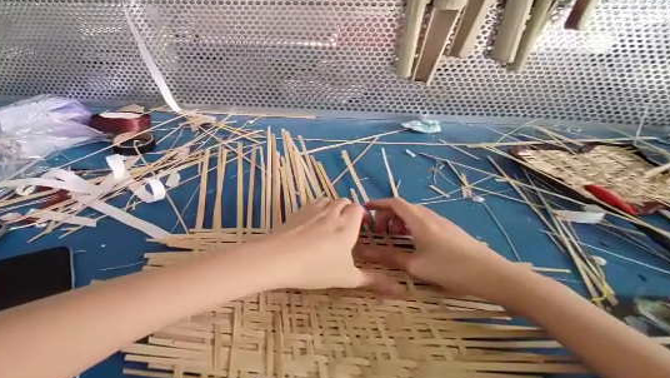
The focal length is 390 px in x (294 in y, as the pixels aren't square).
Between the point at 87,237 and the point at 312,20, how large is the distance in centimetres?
55.3

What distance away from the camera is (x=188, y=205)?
43.3cm

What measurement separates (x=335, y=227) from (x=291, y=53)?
45.8cm

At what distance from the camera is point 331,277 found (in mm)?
333

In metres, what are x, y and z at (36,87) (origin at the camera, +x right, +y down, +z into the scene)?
(-0.555, -0.239, 0.604)

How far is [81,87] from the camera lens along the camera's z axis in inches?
23.88

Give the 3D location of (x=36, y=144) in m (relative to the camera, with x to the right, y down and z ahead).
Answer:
(-0.402, -0.069, 0.458)

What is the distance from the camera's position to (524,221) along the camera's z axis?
1.658ft

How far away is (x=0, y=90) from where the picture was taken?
59.9 cm

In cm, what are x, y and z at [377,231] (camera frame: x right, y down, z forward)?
(3.8, 5.2, 44.6)

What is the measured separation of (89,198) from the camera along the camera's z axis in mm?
418

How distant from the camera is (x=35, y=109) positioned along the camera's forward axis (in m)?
0.465

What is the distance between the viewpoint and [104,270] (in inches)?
13.62

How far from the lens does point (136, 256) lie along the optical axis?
36.4cm

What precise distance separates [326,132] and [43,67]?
0.545 meters

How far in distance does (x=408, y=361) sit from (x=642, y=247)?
12.12 inches

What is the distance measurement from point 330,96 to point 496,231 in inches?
14.68
